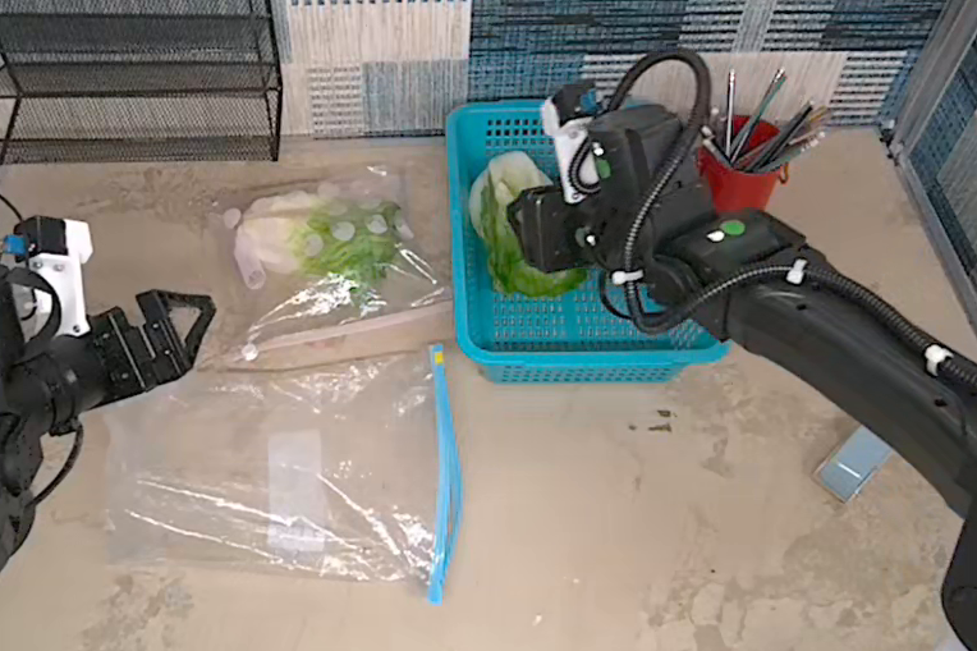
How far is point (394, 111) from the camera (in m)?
1.24
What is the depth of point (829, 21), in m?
1.15
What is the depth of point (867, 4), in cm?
112.5
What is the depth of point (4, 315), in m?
0.62
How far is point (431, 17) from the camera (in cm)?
113.2
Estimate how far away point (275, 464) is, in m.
0.96
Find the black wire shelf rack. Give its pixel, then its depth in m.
(63, 8), 1.114 m
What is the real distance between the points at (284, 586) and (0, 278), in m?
0.42
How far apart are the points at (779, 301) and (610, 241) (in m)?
0.16
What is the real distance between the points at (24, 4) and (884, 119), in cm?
106.8
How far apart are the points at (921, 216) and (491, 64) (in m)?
0.57
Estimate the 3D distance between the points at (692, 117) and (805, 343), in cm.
17.1
